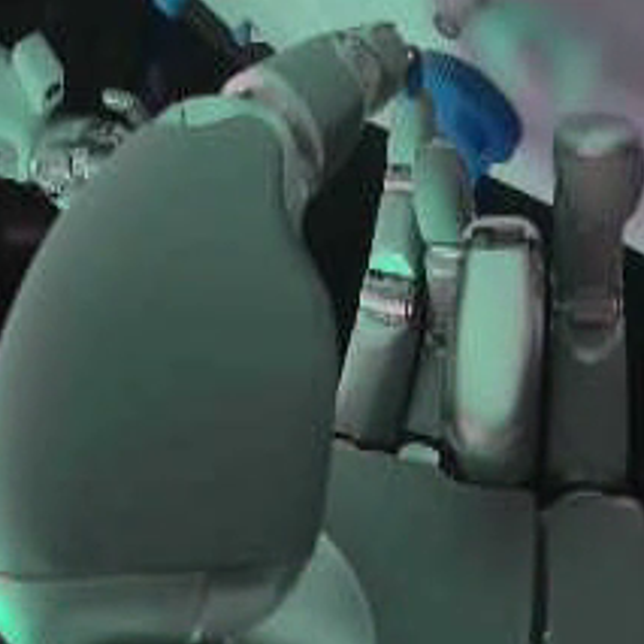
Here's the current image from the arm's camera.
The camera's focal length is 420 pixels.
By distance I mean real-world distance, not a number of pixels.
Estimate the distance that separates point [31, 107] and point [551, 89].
Around 397 millimeters
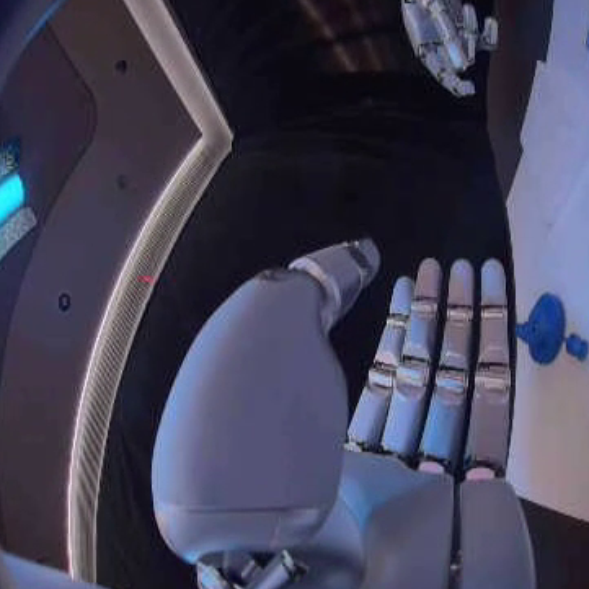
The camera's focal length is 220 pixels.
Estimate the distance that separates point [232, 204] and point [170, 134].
Around 614 millimeters
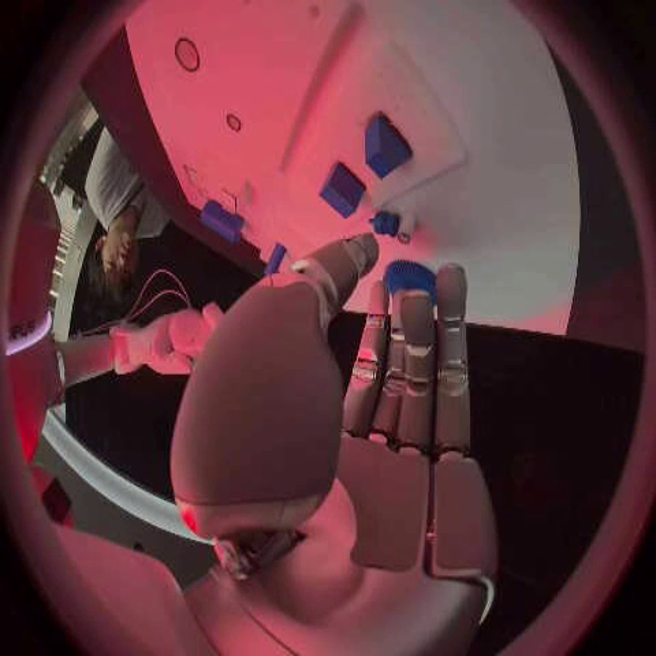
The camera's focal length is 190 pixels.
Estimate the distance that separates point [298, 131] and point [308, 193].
Around 47 millimeters
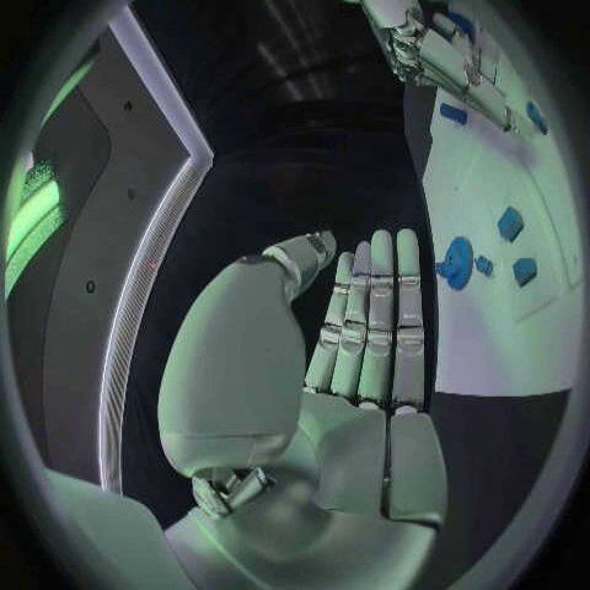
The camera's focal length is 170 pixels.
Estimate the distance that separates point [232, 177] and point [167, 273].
Around 726 millimeters
